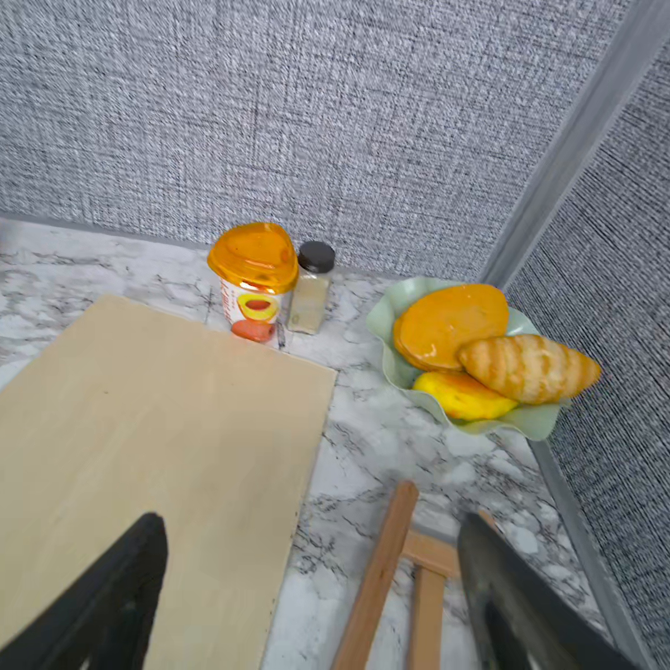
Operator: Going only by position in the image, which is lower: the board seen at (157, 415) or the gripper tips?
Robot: The gripper tips.
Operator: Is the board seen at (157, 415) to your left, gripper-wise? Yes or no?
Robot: Yes.
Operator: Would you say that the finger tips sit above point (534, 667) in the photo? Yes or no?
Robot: Yes.
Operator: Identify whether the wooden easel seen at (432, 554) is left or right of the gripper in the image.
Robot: right
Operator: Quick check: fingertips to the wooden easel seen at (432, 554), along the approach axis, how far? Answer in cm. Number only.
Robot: 13.5
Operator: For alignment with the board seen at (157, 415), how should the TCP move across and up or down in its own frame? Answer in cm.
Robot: 16.0 left, then 15.8 down
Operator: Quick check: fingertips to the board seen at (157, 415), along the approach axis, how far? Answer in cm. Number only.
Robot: 23.8
